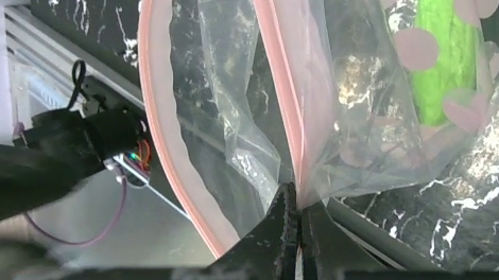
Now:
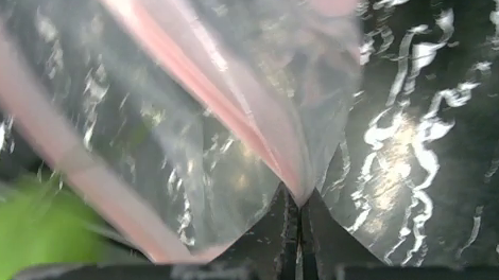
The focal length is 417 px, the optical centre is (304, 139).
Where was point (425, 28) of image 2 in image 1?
out of view
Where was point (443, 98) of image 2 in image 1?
out of view
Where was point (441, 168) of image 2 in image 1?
out of view
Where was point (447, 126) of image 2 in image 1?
out of view
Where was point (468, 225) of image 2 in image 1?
out of view
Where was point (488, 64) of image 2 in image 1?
out of view
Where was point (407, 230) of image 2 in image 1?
out of view
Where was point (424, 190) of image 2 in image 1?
out of view
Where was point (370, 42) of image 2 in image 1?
out of view
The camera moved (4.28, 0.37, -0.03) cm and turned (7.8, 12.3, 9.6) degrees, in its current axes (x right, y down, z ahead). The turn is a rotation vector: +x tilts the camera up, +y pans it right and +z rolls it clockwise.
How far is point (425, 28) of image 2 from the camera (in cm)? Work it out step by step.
Same point in image 1: out of view, so can't triangulate
Depth ≈ 32.2 cm
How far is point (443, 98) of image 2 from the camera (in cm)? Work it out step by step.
Same point in image 1: out of view, so can't triangulate
Depth ≈ 33.2 cm
